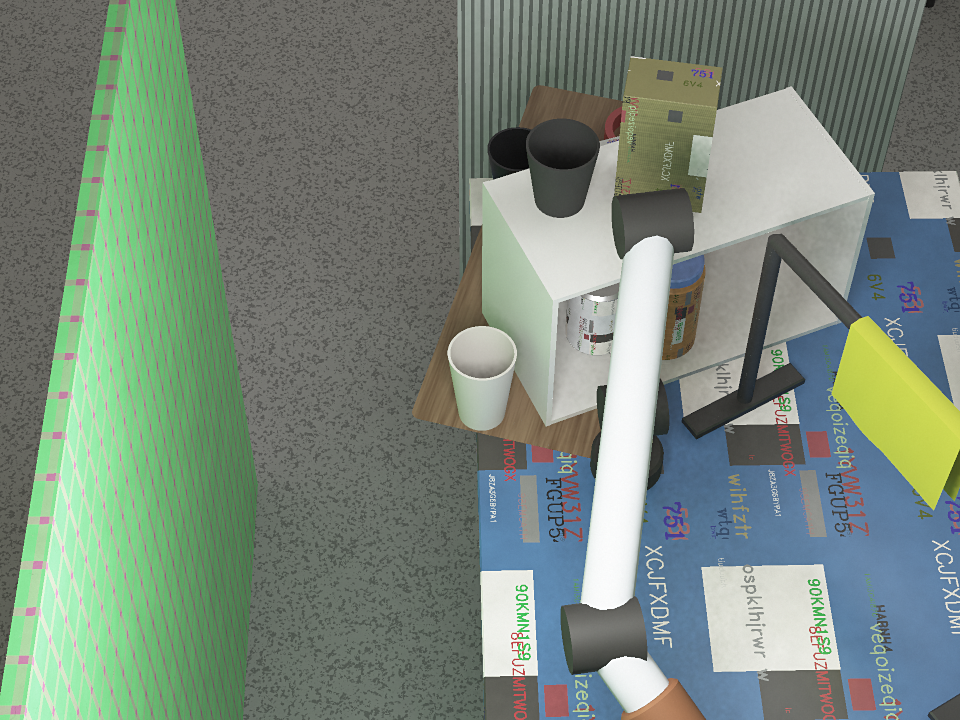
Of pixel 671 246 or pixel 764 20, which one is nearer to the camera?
pixel 671 246

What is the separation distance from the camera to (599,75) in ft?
8.586

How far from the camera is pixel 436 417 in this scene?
2.096 metres

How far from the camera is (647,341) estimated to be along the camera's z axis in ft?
5.513

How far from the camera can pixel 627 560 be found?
1626 mm

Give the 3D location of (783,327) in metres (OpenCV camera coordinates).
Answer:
(0.373, -0.040, 2.174)

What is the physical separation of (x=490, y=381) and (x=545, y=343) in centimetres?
7.6

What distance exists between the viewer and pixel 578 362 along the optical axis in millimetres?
2139

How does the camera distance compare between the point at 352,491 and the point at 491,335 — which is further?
the point at 352,491

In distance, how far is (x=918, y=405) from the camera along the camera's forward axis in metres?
1.749

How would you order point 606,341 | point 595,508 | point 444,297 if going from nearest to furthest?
1. point 595,508
2. point 606,341
3. point 444,297

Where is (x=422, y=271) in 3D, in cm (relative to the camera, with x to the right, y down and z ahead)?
(-10.4, -16.0, 320.1)

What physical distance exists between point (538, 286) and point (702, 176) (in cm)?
21.7

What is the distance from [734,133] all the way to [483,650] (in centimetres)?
66.7

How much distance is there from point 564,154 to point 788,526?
491mm

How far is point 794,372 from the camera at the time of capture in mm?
2124

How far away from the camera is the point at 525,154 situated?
230.6 cm

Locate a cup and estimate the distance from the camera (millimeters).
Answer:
(561, 165), 1995 millimeters
